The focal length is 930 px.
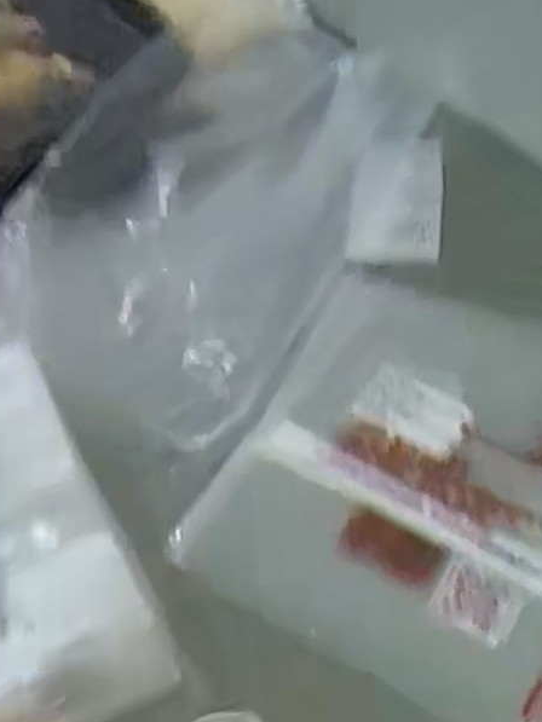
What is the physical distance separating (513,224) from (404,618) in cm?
23.3

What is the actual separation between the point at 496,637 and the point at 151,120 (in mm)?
366

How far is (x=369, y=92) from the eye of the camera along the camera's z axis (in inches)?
21.66

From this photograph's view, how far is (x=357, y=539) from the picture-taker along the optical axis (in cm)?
41.2

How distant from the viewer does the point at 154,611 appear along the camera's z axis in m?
0.38

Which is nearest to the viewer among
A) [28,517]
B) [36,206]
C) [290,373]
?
[28,517]

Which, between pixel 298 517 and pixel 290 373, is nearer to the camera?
pixel 298 517

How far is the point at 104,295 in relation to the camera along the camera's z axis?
1.654ft

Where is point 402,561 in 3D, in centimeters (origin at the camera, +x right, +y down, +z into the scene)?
(5.7, 8.7, 40.3)

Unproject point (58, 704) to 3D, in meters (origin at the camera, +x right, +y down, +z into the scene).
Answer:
(-0.080, 0.130, 0.358)

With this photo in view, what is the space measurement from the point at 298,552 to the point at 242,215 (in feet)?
0.69

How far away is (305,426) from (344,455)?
2.7 cm

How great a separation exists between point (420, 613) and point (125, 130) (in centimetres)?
34.0

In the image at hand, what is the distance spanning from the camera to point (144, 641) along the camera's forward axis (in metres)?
0.37

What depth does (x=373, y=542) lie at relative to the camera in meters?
0.41

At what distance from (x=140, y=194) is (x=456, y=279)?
0.616 feet

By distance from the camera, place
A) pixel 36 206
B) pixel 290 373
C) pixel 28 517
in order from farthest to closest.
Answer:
pixel 36 206 → pixel 290 373 → pixel 28 517

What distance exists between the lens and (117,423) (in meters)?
0.46

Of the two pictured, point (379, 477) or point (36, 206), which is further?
point (36, 206)

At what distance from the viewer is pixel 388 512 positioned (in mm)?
417

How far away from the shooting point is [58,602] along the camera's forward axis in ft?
1.25

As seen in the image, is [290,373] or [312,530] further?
[290,373]

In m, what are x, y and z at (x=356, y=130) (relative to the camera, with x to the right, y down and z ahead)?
(0.050, -0.135, 0.543)
